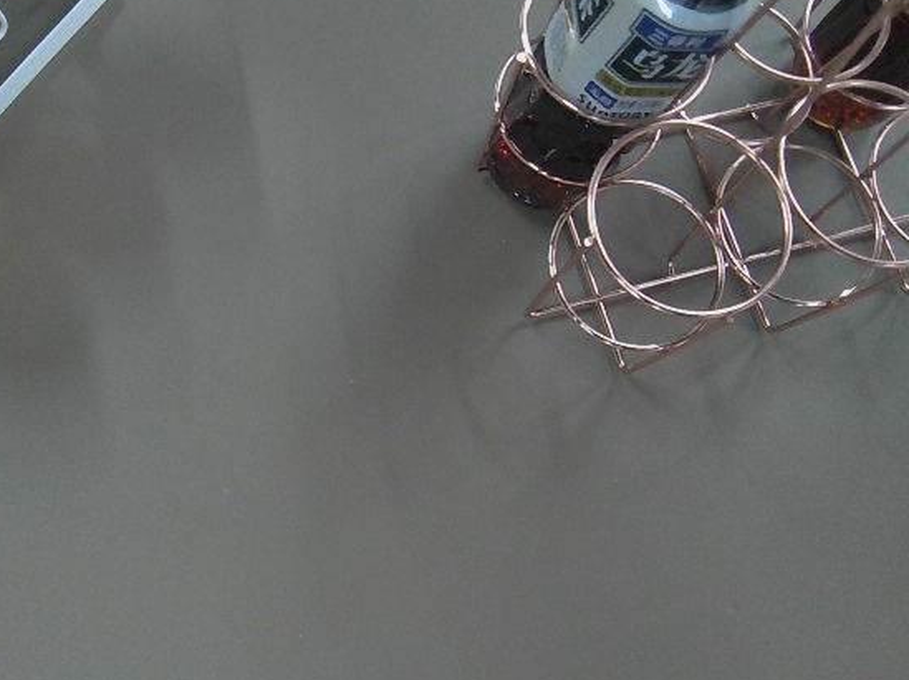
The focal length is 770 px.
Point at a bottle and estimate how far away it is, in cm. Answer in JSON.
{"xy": [631, 40], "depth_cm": 27.9}
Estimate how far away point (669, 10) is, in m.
0.26
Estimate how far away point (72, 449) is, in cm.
39.4
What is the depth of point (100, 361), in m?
0.40
